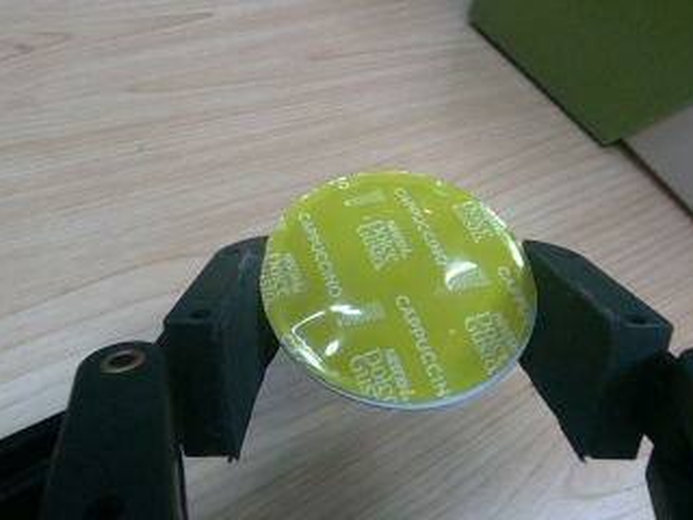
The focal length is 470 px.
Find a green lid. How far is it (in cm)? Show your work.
Pixel: (399, 289)
Endpoints: (263, 290), (533, 290)
Span in the image = 533 - 263 = 270 px
Real span ~ 5.3 cm
Distance from the camera = focal length * real span / span in the image = 470 * 5.3 / 270 = 9.2 cm
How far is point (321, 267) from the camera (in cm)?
9.4
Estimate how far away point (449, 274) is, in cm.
9.3
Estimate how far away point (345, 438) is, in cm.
14.3
